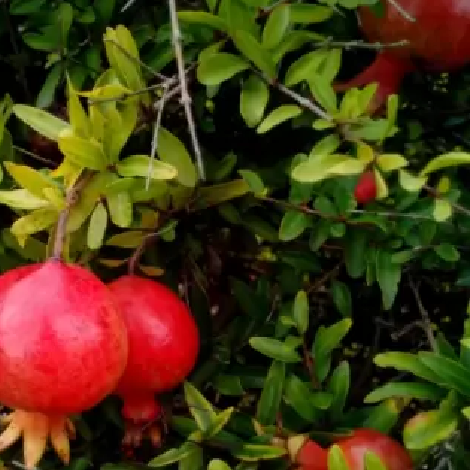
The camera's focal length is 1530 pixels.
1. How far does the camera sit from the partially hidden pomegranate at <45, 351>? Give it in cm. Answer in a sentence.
The distance between the lens and the partially hidden pomegranate at <45, 351> is 56.0 centimeters.
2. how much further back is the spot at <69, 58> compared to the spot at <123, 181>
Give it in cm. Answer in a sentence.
Relative to the camera, the spot at <69, 58> is deeper than the spot at <123, 181> by 11.7 centimeters.
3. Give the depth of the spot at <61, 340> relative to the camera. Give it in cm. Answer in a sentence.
The distance between the camera and the spot at <61, 340> comes out to 56.0 centimeters.
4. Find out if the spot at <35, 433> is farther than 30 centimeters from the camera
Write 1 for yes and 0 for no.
1
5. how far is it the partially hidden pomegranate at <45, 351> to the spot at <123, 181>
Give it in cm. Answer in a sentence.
As the crow flies, the partially hidden pomegranate at <45, 351> to the spot at <123, 181> is 8.2 centimeters.
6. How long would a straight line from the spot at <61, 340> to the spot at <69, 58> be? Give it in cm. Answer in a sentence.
Between the spot at <61, 340> and the spot at <69, 58>, the distance is 20.3 centimeters.
